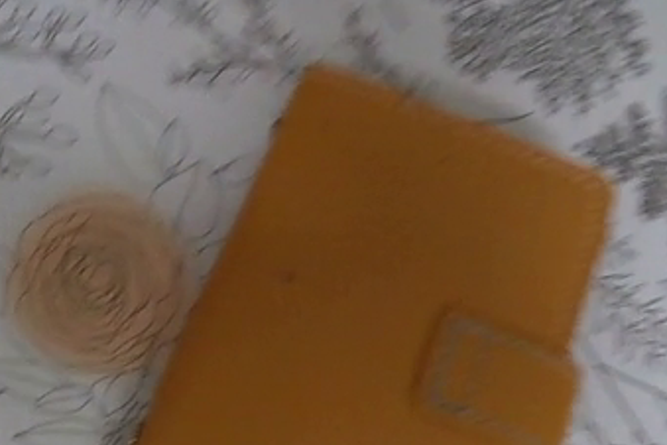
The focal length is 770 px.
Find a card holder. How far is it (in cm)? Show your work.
Position in the image: (366, 357)
Edges: (208, 282), (561, 438)
Size in pixels = √((561 − 208)² + (438 − 282)²) = 386 px
True size ≈ 7.7 cm
Distance = focal length × true size ÷ size in pixels = 770 × 7.7 ÷ 386 = 15.4 cm
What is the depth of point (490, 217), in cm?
16.1
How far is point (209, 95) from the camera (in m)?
0.18
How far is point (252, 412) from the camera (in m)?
0.15
